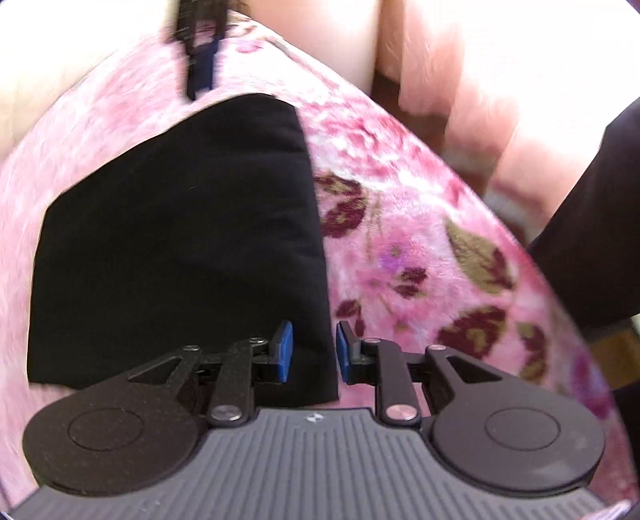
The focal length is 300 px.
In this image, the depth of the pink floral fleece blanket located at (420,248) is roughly 214 millimeters.
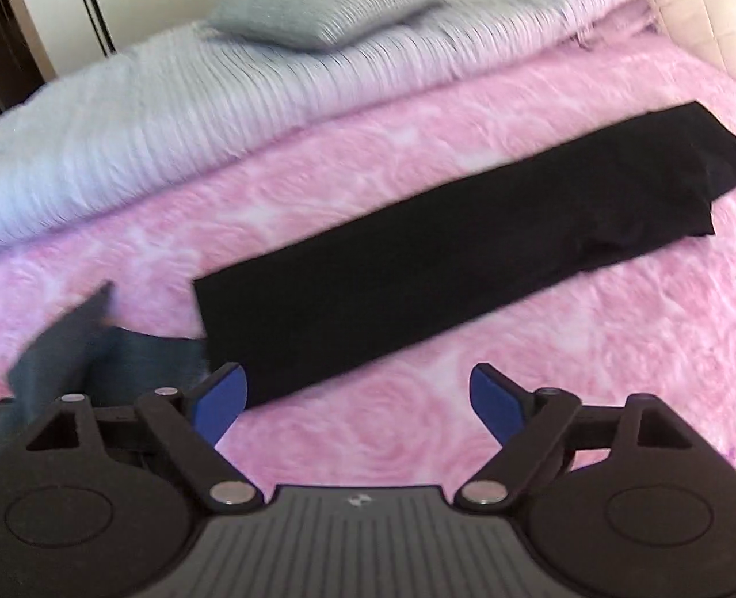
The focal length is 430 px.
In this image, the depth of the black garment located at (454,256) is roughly 496 millimeters.
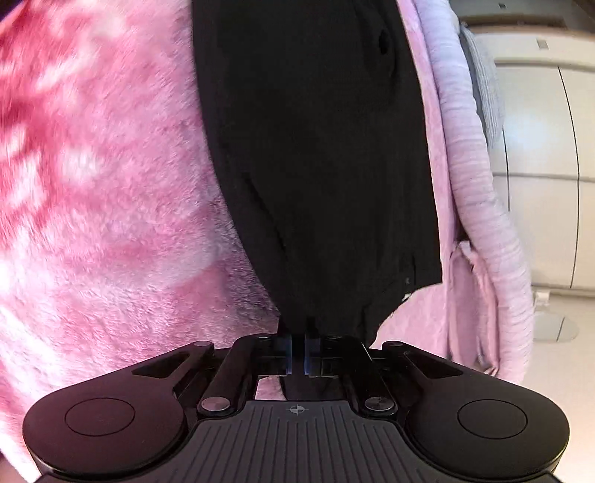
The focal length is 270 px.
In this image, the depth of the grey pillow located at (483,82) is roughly 536 millimeters.
